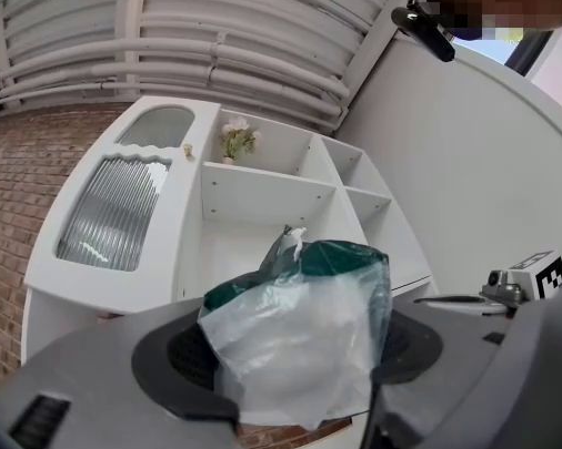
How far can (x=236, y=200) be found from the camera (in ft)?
1.619

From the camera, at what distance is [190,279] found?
348mm

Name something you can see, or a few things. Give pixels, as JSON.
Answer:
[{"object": "pack", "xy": [308, 329]}, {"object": "ribbed glass door", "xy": [119, 214]}]

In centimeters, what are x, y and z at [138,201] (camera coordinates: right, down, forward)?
(-27.5, -3.9, 26.9)

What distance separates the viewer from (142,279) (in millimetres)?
204

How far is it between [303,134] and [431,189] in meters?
0.739

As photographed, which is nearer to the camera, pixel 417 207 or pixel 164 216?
pixel 164 216

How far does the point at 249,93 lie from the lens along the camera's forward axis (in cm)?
100.2

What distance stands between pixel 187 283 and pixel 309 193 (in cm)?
40.2

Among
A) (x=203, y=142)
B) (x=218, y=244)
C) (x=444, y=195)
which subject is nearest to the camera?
(x=203, y=142)

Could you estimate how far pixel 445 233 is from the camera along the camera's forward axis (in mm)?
615

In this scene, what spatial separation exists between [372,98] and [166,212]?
1595mm

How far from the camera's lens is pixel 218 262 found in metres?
0.509

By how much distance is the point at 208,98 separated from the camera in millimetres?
993

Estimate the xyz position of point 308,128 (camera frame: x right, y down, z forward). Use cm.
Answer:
(23.9, -86.9, 134.4)

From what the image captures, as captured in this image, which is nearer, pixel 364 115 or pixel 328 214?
pixel 328 214

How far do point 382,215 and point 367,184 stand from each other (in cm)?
18.5

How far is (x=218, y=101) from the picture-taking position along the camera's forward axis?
103.5 cm
